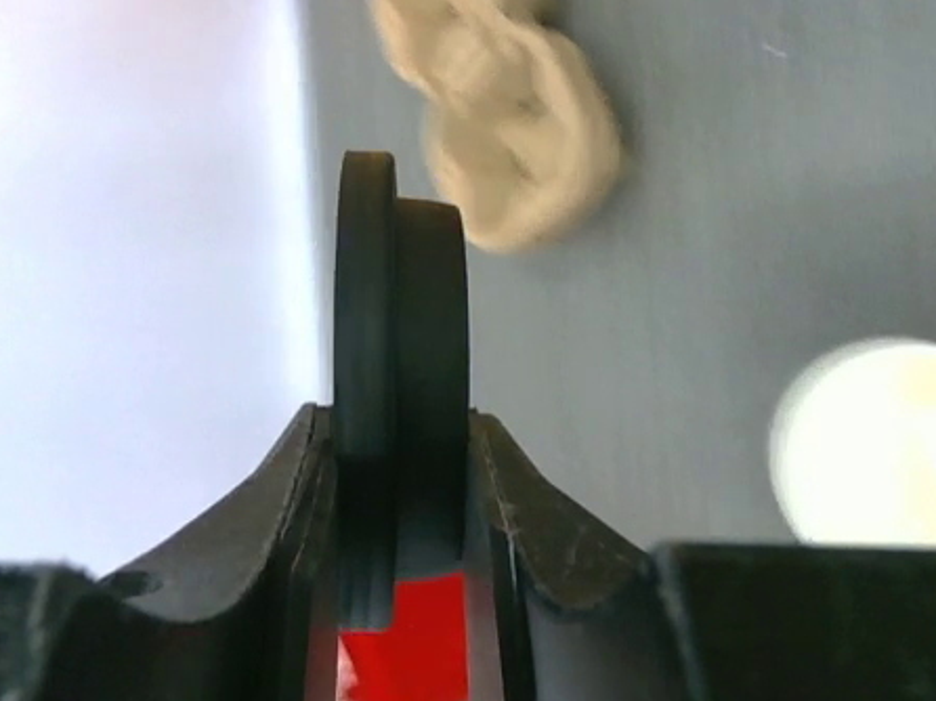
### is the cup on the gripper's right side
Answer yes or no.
yes

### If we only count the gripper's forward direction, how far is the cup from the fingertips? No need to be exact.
60mm

